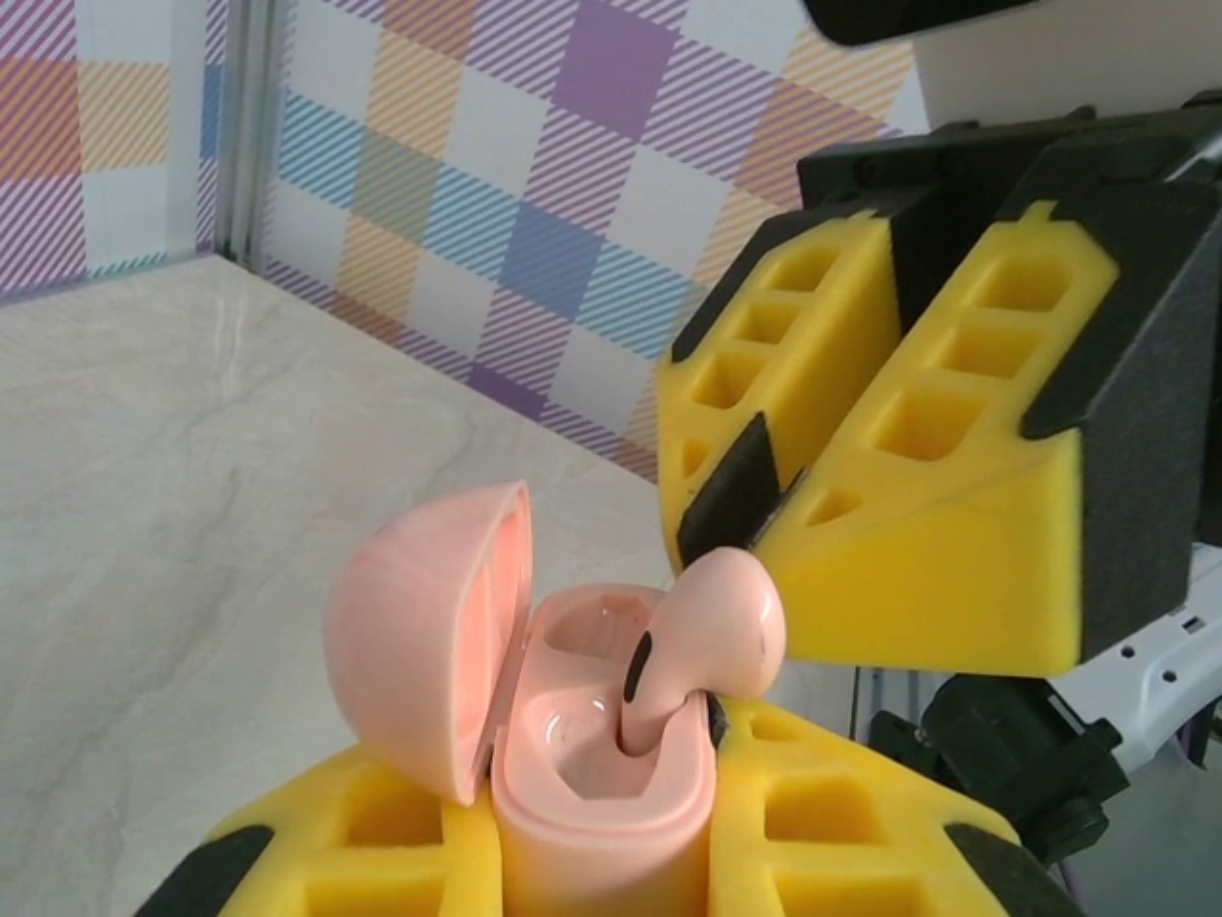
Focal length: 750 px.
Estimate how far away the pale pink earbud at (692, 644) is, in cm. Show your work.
True size ≈ 1.7 cm
Edge pixels: (627, 677), (779, 601)
Apparent size = √((779 − 627)² + (677 − 601)²) = 170 px
Distance from the camera = focal length × true size ÷ apparent size = 750 × 1.7 ÷ 170 = 7.5 cm
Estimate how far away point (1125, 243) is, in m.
0.086
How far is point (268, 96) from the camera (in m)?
0.728
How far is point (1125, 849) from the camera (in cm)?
51.8
